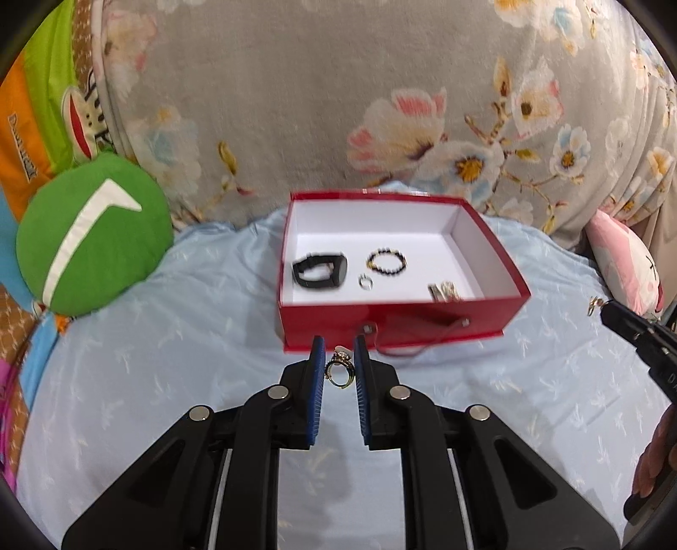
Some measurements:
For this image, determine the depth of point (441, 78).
Roughly 12.4 in
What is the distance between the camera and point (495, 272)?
Roughly 14.2 in
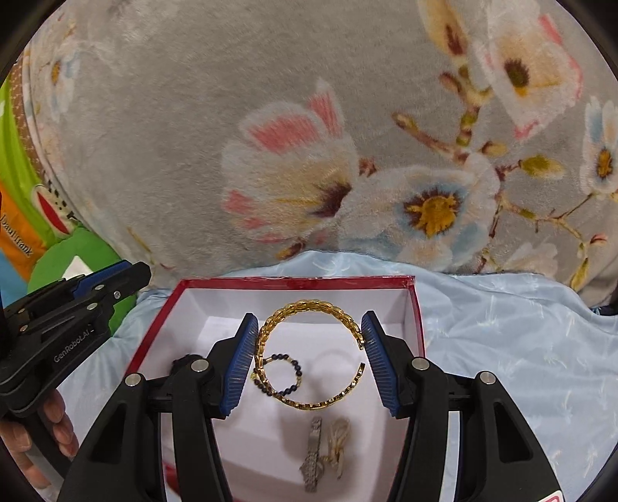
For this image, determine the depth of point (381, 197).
Roughly 9.9 in
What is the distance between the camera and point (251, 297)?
Roughly 12.4 in
